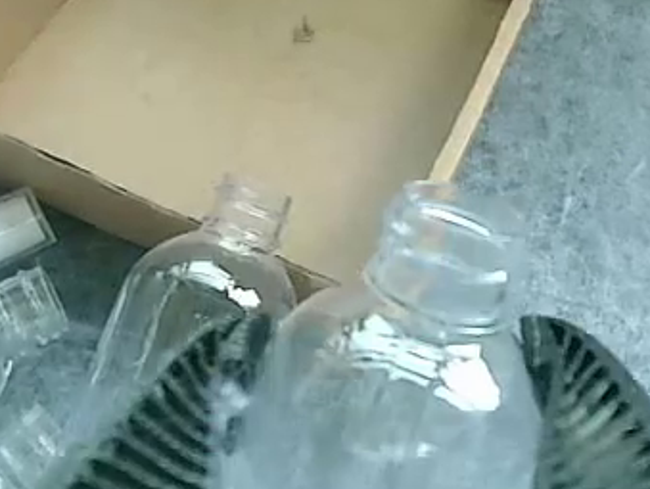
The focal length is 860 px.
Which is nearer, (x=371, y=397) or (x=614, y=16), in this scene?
(x=371, y=397)

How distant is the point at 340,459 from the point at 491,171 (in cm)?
17.7

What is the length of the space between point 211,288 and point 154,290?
0.044 ft

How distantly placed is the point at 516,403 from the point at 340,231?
0.510 ft

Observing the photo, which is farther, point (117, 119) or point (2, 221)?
point (117, 119)

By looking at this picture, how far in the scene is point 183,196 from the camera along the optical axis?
26.6 centimetres

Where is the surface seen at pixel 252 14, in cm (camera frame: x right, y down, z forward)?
(-2.5, -8.0, 29.9)

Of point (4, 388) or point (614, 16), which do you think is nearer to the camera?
point (4, 388)

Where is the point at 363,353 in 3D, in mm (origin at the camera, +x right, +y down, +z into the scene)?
(5, 14, 113)

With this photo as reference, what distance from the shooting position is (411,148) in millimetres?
275

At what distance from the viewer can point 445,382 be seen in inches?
4.33

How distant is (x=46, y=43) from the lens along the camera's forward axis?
29.1cm

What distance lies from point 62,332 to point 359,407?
154mm

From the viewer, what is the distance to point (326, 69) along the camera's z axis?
0.947 feet

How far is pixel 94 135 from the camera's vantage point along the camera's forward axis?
0.275 metres

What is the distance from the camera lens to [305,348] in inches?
4.54

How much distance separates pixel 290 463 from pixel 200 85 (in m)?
0.194

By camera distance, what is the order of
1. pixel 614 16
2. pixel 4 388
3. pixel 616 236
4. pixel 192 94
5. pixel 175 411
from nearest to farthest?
pixel 175 411
pixel 4 388
pixel 616 236
pixel 192 94
pixel 614 16

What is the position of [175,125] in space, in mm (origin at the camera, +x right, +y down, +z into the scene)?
(-47, -38, 277)

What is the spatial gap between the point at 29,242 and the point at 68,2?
95 mm

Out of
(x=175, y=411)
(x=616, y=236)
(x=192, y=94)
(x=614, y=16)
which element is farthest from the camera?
(x=614, y=16)

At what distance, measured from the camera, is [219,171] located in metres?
0.270

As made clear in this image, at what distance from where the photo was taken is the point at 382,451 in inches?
4.35
